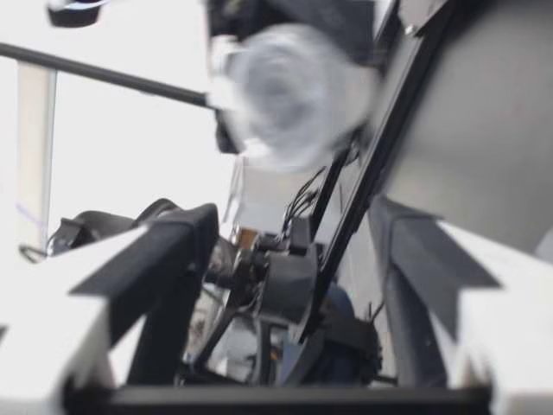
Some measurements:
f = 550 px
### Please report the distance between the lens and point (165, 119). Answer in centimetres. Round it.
Around 275cm.

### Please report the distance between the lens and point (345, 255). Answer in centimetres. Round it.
Around 80cm.

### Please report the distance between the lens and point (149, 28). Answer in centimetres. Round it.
Around 156cm.

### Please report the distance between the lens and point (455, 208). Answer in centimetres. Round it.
Around 47cm.

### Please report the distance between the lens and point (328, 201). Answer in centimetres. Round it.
Around 90cm.

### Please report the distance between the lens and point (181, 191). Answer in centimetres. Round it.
Around 294cm.

